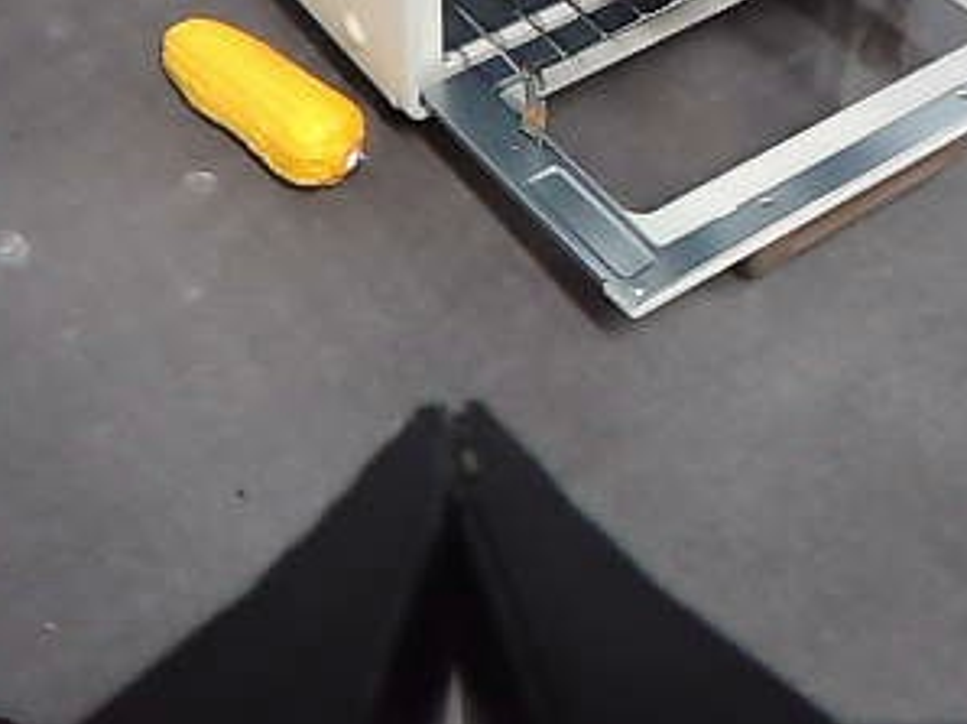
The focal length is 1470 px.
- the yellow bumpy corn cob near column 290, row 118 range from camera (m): 0.67
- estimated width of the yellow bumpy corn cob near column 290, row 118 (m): 0.04
